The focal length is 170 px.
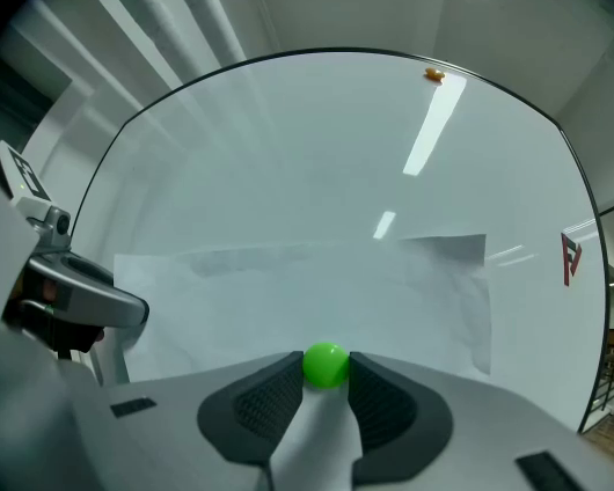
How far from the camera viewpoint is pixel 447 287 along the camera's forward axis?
93 millimetres

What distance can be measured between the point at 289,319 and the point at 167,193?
20.0 cm

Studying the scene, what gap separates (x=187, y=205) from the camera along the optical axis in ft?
0.533

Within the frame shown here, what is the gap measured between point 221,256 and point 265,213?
4.9 cm

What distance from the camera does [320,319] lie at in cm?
10.6

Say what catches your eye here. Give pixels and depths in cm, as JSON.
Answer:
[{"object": "green magnet", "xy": [324, 363], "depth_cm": 9.6}]

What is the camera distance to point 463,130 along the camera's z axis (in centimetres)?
12.6

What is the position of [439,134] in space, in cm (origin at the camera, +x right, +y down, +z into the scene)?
(12.5, -11.2, 12.9)

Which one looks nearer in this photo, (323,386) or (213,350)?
(323,386)

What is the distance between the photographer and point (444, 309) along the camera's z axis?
90 millimetres

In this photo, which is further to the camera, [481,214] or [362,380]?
[481,214]

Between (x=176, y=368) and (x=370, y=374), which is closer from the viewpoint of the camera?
(x=370, y=374)

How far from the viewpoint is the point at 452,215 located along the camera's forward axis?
0.349ft

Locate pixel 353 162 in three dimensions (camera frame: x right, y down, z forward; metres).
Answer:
(0.037, -0.069, 0.135)

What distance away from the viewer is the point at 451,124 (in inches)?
5.16

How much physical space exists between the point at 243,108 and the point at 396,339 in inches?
11.59

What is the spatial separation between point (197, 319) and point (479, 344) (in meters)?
0.214

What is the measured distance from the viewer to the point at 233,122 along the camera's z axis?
18.9 centimetres
